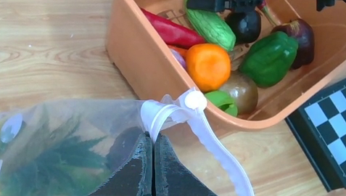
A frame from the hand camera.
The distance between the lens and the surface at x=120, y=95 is 18 inches.
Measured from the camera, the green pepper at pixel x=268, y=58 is 20 inches away.
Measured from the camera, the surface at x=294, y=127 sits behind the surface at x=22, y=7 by 4 inches.
